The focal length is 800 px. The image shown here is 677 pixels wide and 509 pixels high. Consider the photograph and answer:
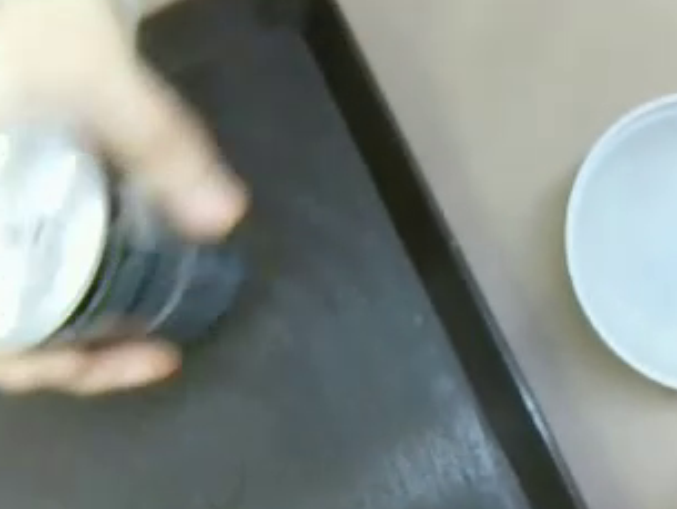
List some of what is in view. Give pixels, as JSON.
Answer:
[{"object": "black can", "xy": [56, 254]}]

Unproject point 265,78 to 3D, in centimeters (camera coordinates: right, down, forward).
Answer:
(-3.1, -7.2, 32.8)

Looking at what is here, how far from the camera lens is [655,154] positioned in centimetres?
29.3

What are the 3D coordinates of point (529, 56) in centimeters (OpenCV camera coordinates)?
(7.8, -8.4, 32.4)

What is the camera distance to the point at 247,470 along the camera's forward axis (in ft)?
0.976

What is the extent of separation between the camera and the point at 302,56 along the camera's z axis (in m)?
0.330

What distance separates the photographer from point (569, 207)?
0.286 m

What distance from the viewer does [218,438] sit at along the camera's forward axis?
0.301 meters

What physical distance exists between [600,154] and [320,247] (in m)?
0.112

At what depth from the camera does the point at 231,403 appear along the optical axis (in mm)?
302

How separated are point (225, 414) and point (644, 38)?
0.754 ft

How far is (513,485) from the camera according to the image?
0.935 feet

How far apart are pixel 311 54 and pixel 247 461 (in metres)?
0.165

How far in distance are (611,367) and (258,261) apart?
144 mm

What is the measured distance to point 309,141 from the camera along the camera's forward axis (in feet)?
1.047
